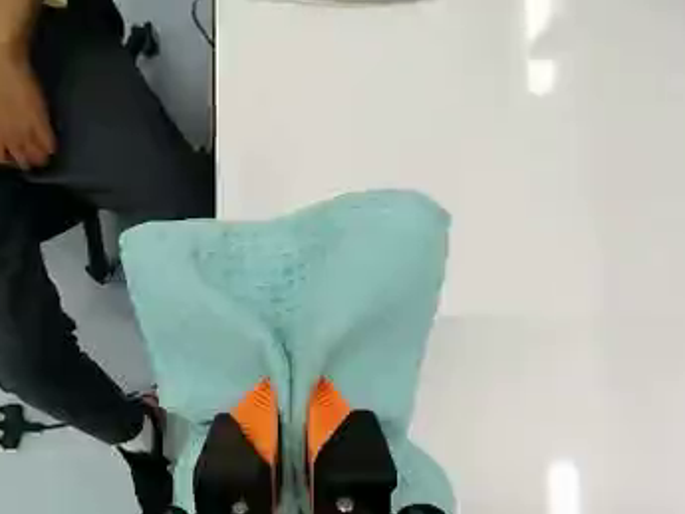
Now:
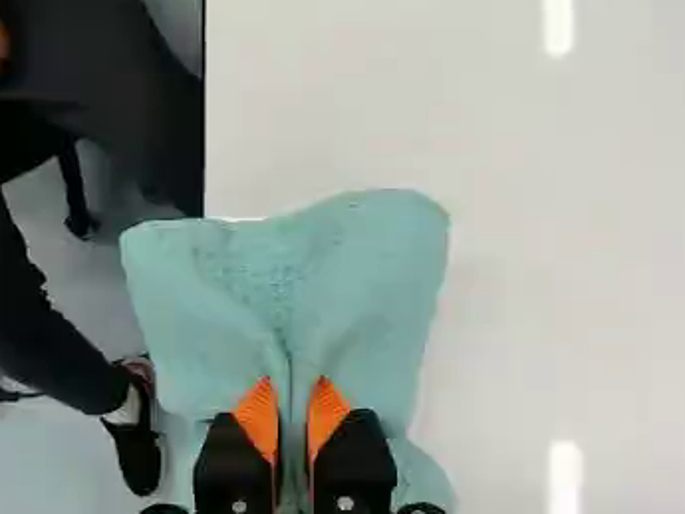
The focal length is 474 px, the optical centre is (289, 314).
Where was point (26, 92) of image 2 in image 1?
[67, 177]
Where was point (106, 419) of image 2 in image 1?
[122, 448]
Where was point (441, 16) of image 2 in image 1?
[387, 147]
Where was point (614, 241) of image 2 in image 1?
[518, 309]
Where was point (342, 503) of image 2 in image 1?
moved
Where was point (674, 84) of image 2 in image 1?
[559, 193]
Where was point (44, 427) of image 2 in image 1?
[65, 457]
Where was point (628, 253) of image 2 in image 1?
[528, 318]
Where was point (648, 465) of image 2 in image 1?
[548, 476]
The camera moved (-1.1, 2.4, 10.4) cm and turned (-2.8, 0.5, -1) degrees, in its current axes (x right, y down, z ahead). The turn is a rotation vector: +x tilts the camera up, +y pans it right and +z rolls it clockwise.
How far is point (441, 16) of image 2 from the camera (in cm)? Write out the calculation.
Same point in image 1: (387, 147)
Lens distortion: small
Corrected for the turn = (387, 147) rotated by (2.8, -0.5, 1) degrees = (388, 123)
Disparity in y = 123 - 16 = 107 px
Pixels from centre = 123 - 314 = -191 px
Depth = (focal length · move down - pixels from centre · move ahead) / disparity = (474 · 2.4 - (-191) · 10.4) / 107 = (1137.6 - (-1986.4)) / 107 = 3124 / 107 = 29.2 cm
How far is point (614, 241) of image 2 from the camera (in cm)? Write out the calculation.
Same point in image 1: (518, 309)
Lens distortion: small
Corrected for the turn = (518, 309) rotated by (2.8, -0.5, 1) degrees = (514, 290)
Disparity in x = 514 - 614 = -100 px
Pixels from centre = 514 - 289 = 225 px
Depth = (focal length · move right - pixels from centre · move ahead) / disparity = (474 · (-1.1) - 225 · 10.4) / (-100) = (-521.4 - 2340) / (-100) = -2861.4 / (-100) = 28.6 cm
